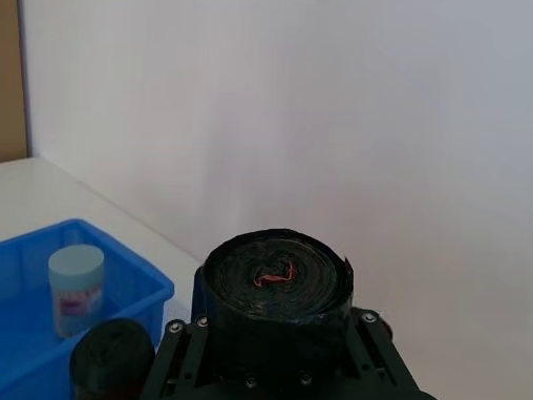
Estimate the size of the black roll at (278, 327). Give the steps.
Physical size ~ 4.7 cm
Endpoints: (278, 229), (278, 381)
Size in the image = 381 - 229 = 152 px
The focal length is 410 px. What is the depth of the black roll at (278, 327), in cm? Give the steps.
Depth = focal length * physical size / size in the image = 410 * 4.7 / 152 = 12.7 cm
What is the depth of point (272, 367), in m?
0.110
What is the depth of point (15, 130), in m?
0.769
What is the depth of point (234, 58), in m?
0.450
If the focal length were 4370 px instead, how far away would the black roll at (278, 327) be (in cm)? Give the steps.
Depth = focal length * physical size / size in the image = 4370 * 4.7 / 152 = 135.1 cm
